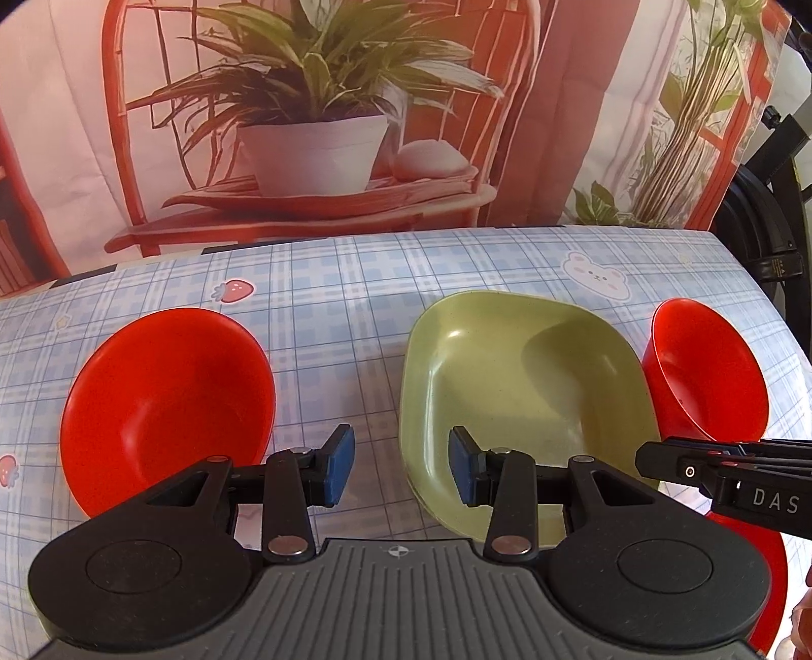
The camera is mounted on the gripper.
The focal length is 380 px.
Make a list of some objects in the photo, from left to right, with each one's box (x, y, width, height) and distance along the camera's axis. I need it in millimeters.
red bowl: [60, 308, 215, 208]; 182 mm
green bowl: [399, 291, 260, 254]; 223 mm
red cup: [641, 299, 128, 143]; 222 mm

